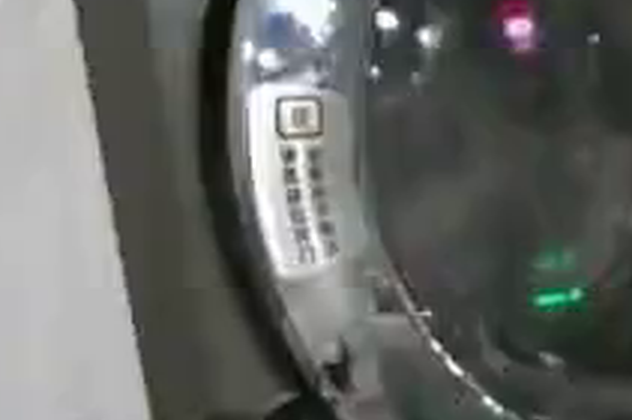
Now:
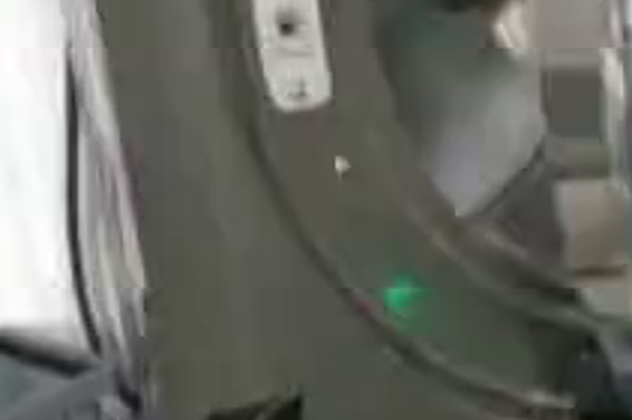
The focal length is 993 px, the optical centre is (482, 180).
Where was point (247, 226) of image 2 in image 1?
[236, 350]
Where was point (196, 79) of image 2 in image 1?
[187, 218]
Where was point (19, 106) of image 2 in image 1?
hidden
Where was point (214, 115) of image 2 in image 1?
[204, 250]
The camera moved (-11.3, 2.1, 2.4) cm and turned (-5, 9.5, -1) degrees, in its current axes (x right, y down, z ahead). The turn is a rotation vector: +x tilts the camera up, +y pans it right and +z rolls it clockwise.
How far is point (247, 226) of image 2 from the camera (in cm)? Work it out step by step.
Match in image 1: (236, 350)
Lens distortion: small
With the camera's turn undone = (236, 350) rotated by (5, -9.5, 1) degrees = (53, 263)
Parallax in x = 53 - 247 = -194 px
Pixels from centre = 53 - 482 = -429 px
Depth = (focal length · move right - pixels from centre · move ahead) / parallax = (993 · (-11.3) - (-429) · 2.4) / (-194) = (-11220.9 - (-1029.6)) / (-194) = -10191.3 / (-194) = 52.5 cm
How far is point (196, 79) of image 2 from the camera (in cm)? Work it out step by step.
Match in image 1: (187, 218)
Lens distortion: small
With the camera's turn undone = (187, 218) rotated by (5, -9.5, 1) degrees = (-4, 124)
Parallax in x = -4 - 196 = -200 px
Pixels from centre = -4 - 482 = -486 px
Depth = (focal length · move right - pixels from centre · move ahead) / parallax = (993 · (-11.3) - (-486) · 2.4) / (-200) = (-11220.9 - (-1166.4)) / (-200) = -10054.5 / (-200) = 50.3 cm
